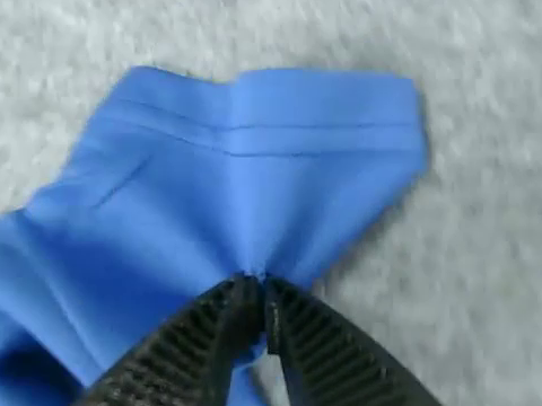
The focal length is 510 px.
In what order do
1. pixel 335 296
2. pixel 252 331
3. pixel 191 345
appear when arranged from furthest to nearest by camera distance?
pixel 335 296 → pixel 252 331 → pixel 191 345

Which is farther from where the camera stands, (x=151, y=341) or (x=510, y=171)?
(x=510, y=171)

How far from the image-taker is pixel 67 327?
139 mm

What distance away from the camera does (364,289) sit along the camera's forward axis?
0.493 ft

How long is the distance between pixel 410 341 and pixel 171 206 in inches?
3.10

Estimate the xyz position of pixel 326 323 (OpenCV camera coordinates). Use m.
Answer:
(0.012, 0.027, 0.114)

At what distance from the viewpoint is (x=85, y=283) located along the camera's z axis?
14.2 cm

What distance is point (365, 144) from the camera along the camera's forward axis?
14.0 centimetres

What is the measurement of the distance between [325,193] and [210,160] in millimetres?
34

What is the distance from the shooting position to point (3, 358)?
0.479 feet

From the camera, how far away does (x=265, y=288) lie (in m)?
0.130

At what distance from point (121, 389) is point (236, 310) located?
0.032 meters

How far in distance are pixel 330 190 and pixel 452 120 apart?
0.041 m

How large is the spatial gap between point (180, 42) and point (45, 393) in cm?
11.0

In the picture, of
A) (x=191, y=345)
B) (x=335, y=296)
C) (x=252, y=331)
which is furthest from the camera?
(x=335, y=296)

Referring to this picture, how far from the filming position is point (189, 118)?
14.9 cm

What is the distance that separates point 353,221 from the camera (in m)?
0.139

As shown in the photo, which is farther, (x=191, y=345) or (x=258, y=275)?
(x=258, y=275)

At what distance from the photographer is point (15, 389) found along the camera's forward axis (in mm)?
144

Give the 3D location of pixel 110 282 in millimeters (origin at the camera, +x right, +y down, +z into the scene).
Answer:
(-44, 22, 142)

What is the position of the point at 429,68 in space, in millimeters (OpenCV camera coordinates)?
(46, -39, 146)

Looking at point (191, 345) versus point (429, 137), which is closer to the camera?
point (191, 345)
